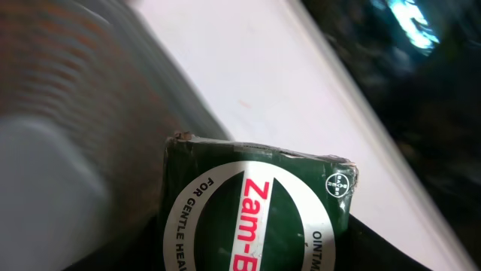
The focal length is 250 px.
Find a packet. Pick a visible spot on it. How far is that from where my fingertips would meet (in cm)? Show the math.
Where the fingertips would meet: pixel (239, 222), depth ≈ 9.5 cm
Packet: pixel (256, 199), depth ≈ 7.1 cm
Ahead = object depth - fingertip depth = 7.1 - 9.5 = -2.4 cm
Right of the fingertips ≈ 0.5 cm
Down from the fingertips ≈ -1.5 cm
Total distance = sqrt(ahead^2 + right^2 + down^2) = sqrt((-2.4)^2 + 0.5^2 + (-1.5)^2) = 2.9 cm
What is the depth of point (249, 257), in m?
0.070
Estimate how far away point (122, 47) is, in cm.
29.5
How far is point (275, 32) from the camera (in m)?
0.461
